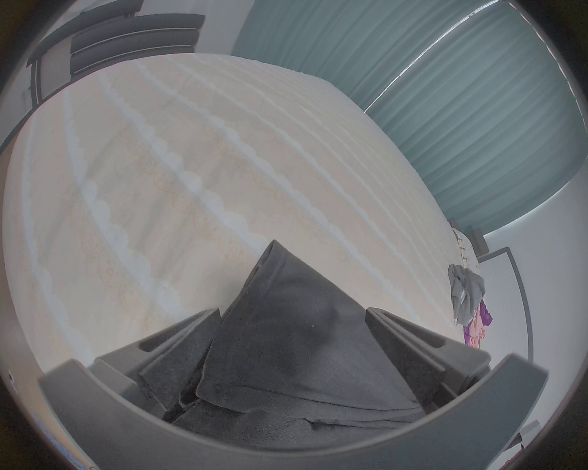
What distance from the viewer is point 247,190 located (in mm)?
149

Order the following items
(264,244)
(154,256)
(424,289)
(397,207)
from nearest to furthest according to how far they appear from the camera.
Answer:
(154,256), (264,244), (424,289), (397,207)

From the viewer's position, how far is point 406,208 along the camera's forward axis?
1.224 feet

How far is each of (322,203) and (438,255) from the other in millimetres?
501

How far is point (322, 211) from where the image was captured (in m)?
0.191

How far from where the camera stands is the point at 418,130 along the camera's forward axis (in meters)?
0.881

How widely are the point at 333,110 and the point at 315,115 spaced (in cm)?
17.6

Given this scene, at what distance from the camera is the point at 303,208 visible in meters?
0.177

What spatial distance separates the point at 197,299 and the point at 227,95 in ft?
0.984

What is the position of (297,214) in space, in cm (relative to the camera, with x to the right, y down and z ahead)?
(0.4, -2.3, 17.0)

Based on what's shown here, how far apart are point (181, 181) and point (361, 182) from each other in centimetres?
28.6

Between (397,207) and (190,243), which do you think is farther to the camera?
(397,207)

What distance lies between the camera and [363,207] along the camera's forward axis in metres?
0.246

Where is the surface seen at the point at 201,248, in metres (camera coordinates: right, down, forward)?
(-0.069, 0.010, 0.109)

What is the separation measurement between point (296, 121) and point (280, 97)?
0.102 m

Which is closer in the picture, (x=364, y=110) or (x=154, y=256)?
(x=154, y=256)

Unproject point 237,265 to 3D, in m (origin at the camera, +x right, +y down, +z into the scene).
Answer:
(-0.044, 0.023, 0.118)

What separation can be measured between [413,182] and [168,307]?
0.868m

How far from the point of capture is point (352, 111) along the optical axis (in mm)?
598

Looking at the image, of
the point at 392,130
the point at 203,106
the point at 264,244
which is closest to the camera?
the point at 264,244

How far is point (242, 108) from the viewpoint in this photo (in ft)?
0.659

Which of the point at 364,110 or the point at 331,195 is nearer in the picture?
the point at 331,195

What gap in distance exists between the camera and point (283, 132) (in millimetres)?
220
